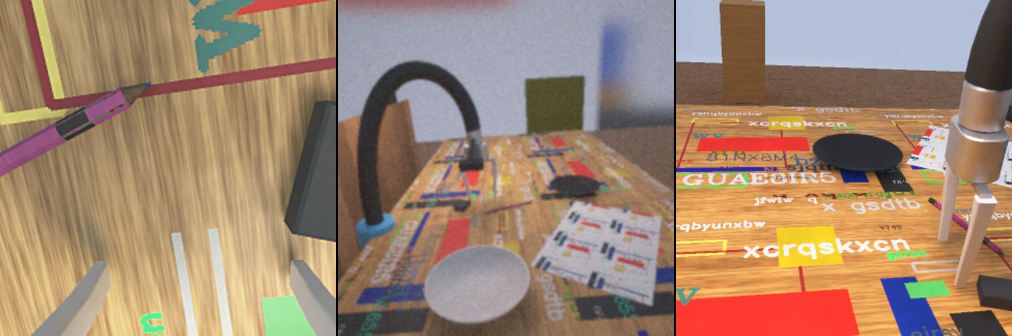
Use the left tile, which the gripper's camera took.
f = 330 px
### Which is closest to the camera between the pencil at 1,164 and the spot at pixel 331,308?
The spot at pixel 331,308, by the look of it.

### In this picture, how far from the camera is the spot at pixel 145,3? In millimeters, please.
The depth is 117 millimetres.

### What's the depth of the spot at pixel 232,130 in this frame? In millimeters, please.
120 millimetres.

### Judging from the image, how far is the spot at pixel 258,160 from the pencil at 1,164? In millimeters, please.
approx 94 millimetres

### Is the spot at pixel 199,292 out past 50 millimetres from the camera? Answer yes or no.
Yes.

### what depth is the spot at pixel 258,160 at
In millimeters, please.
It's about 120 millimetres away.

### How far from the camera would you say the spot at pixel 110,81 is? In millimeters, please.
Roughly 123 millimetres.

